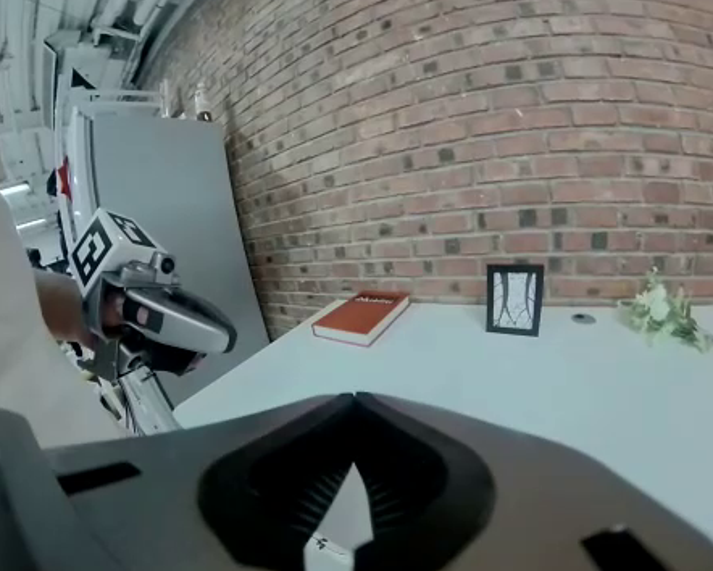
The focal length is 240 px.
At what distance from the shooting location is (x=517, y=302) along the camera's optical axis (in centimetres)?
45.1

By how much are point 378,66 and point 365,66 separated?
4.2 centimetres

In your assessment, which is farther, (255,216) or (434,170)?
(255,216)

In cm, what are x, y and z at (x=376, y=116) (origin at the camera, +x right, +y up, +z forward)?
(5.6, 47.5, 60.3)

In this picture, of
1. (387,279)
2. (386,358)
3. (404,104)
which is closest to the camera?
(386,358)

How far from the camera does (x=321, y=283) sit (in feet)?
2.94

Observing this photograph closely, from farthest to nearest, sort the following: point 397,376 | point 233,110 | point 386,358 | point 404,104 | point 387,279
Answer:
point 233,110 > point 387,279 > point 404,104 > point 386,358 > point 397,376

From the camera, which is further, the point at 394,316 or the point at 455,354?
the point at 394,316

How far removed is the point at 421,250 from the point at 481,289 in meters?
0.20

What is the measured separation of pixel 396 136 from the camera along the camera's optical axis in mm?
598

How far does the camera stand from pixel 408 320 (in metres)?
0.63

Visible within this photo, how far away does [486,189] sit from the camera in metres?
0.54

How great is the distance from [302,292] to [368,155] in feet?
1.87

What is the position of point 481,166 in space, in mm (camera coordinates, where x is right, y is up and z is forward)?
(307, 291, 524)

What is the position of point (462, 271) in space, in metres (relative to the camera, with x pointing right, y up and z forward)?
(0.289, 0.037, 0.636)

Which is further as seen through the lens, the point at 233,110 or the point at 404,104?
the point at 233,110

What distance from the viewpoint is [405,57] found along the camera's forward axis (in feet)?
1.65

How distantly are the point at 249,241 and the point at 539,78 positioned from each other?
45.59 inches

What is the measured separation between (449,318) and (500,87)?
1.938 ft

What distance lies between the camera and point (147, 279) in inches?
8.14

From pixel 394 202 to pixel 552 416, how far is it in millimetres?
606

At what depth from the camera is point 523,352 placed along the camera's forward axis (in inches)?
16.10

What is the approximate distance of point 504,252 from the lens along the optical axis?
564 millimetres
